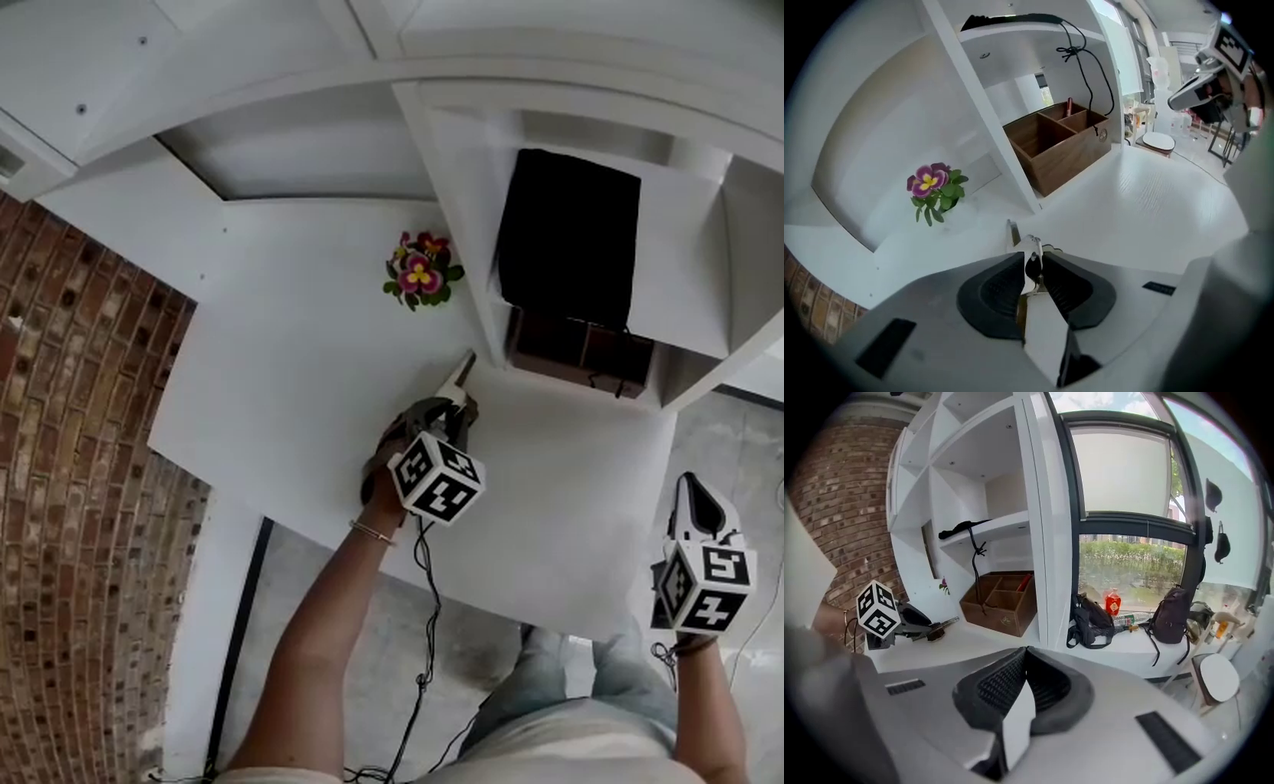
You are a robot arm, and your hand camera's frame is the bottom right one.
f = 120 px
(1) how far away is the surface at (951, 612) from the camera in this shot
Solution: About 390 mm from the camera.
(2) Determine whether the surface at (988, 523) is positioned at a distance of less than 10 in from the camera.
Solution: yep
